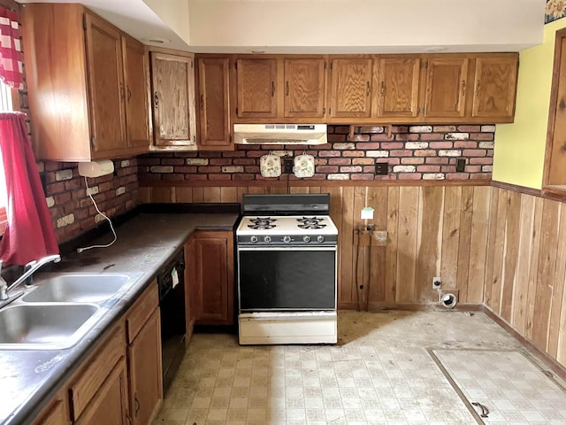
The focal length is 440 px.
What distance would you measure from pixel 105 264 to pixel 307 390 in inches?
56.9

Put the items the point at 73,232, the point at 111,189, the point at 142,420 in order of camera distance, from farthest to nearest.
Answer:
the point at 111,189 → the point at 73,232 → the point at 142,420

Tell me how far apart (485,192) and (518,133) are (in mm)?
621

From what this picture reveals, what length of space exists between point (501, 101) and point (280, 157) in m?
1.83

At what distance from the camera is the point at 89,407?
5.01 ft

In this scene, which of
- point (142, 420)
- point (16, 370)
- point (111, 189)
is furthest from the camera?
point (111, 189)

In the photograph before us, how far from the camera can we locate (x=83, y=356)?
1.44 metres

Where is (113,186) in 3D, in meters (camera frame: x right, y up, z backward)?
(-1.28, 0.20, -3.31)

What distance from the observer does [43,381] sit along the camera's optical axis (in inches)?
49.5

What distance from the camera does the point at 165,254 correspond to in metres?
2.57

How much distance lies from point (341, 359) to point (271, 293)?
69 cm

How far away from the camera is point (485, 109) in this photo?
3.46m

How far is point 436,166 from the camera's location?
12.6ft

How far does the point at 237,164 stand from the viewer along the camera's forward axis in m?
3.85

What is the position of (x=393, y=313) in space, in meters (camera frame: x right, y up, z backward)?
(1.00, -0.91, -3.93)

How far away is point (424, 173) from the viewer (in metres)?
3.86

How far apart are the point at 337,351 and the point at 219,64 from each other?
2.35m

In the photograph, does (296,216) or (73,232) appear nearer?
(73,232)

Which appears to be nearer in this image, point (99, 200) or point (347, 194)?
point (99, 200)

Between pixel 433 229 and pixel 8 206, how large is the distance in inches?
127

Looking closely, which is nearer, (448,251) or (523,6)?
(523,6)

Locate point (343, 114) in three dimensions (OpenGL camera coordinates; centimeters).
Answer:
(48, 77, -345)

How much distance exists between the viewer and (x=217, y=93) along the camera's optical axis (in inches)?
134
